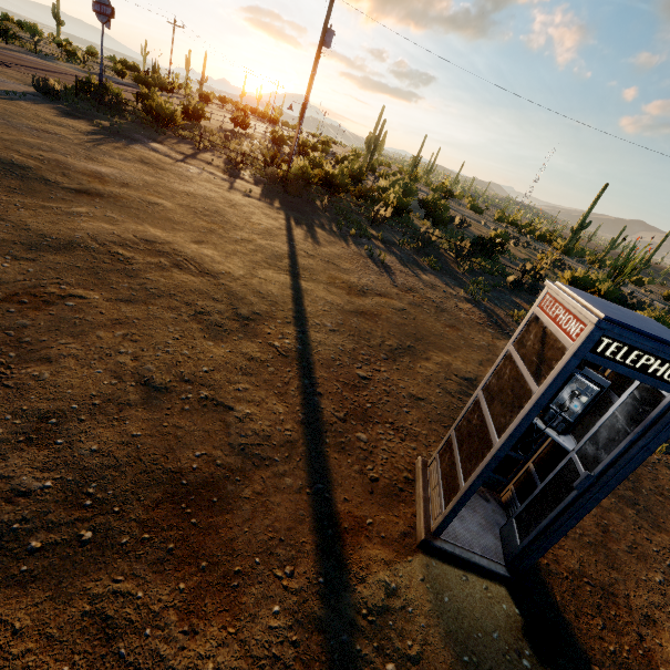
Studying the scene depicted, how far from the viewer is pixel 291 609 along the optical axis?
108 inches

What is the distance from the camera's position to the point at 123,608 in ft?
7.88

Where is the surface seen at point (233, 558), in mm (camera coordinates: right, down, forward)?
(-841, 1845, 2909)

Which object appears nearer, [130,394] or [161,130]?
[130,394]

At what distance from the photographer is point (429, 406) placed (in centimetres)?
584

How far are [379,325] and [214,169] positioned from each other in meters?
12.4

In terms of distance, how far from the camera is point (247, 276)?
767 centimetres

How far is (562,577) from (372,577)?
2302 millimetres

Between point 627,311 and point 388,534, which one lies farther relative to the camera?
point 388,534

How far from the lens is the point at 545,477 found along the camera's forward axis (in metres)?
3.78

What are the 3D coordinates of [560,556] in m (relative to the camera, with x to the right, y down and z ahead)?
(2.61, 2.56, 4.12)

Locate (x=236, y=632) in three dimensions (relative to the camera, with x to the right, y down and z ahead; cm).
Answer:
(-70, 211, 250)

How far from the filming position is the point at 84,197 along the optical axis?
8081mm

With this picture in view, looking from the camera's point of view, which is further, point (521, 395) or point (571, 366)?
point (521, 395)

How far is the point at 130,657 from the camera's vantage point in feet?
7.27

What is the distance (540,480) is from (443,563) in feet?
4.51

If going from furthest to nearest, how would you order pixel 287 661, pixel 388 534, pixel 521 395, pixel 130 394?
pixel 130 394 > pixel 388 534 > pixel 521 395 > pixel 287 661

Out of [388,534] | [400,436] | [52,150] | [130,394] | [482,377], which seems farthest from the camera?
[52,150]

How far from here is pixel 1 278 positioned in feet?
15.7

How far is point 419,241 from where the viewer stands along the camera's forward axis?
1674 centimetres

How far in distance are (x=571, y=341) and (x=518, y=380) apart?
25.4 inches

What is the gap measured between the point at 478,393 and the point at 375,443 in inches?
60.4

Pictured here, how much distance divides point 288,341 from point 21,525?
3.94 metres
